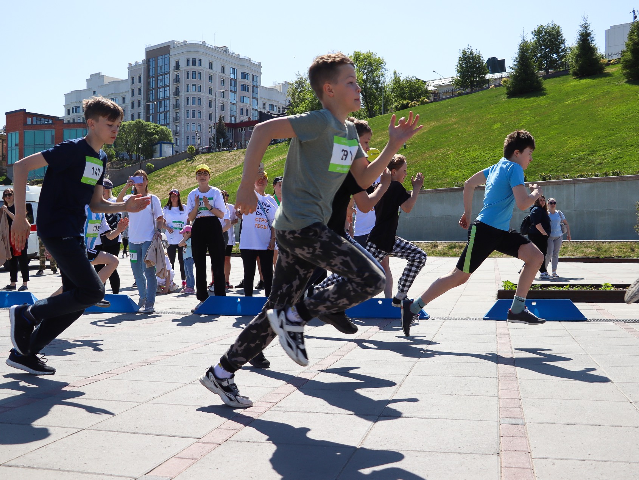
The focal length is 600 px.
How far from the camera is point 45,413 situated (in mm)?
3354

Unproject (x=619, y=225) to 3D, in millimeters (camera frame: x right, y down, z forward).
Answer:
(13810, -670, 27614)

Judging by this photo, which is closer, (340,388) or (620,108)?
(340,388)

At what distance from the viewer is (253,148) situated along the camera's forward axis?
3.18 meters

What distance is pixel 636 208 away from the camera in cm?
2604

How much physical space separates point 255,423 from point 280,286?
769 millimetres

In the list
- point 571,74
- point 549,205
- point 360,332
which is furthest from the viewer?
point 571,74

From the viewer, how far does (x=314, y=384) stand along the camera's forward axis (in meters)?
4.13

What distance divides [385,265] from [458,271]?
1775 mm

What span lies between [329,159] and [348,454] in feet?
5.04

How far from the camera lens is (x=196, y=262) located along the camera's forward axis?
333 inches

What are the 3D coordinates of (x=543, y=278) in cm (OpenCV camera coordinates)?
(533, 92, 1434)

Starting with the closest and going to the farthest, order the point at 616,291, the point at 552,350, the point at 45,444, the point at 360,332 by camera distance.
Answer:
1. the point at 45,444
2. the point at 552,350
3. the point at 360,332
4. the point at 616,291

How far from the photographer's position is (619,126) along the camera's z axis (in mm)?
39115

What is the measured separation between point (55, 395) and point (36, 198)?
17.0 m

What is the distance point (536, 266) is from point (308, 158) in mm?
3178

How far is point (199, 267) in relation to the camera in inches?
337

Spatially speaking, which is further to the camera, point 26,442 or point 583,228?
point 583,228

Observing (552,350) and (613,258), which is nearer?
(552,350)

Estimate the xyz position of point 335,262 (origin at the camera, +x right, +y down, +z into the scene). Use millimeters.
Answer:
(88, 118, 3207)

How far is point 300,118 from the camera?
3239 mm

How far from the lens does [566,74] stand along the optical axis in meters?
61.6

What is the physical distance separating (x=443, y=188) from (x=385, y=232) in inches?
1061
